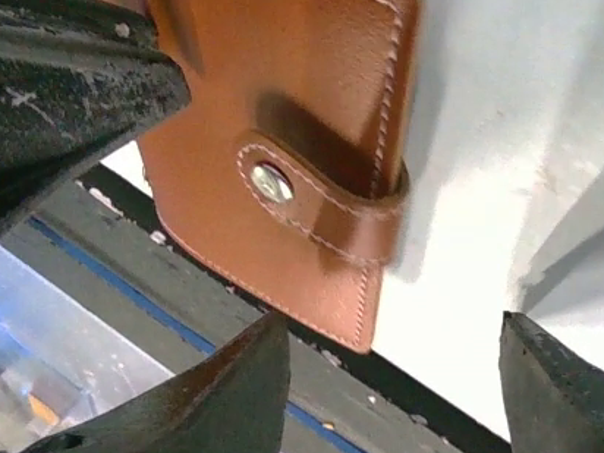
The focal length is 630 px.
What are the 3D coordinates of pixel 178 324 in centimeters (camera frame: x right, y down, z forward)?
(-5.2, 4.3, 28.1)

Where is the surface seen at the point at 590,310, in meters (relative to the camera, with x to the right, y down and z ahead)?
(0.062, 0.018, 0.127)

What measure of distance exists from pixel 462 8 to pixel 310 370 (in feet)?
0.528

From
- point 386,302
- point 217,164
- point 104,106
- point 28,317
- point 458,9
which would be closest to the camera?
point 458,9

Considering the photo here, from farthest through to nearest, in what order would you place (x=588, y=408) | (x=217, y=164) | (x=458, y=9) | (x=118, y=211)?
(x=118, y=211) > (x=217, y=164) > (x=458, y=9) > (x=588, y=408)

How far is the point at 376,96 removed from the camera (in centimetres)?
10.5

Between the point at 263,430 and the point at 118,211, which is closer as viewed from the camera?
the point at 263,430

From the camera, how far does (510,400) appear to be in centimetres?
12.8

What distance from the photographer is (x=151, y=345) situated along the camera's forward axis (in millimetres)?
319

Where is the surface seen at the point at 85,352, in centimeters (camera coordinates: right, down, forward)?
(-13.4, 8.0, 41.8)

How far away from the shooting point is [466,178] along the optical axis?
0.412 feet

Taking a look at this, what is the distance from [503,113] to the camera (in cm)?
11.0

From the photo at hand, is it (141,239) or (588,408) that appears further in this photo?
(141,239)

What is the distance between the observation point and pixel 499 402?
17.3cm

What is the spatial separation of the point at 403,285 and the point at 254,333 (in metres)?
0.052

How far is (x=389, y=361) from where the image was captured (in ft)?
0.655

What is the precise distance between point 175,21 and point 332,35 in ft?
0.130

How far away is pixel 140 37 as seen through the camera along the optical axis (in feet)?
0.433

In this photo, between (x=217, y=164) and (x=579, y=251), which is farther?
(x=217, y=164)

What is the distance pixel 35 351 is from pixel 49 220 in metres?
0.272

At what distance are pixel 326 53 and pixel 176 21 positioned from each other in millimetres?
37

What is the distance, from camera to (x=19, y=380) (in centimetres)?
65.9

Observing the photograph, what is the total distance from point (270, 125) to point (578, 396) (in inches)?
3.02
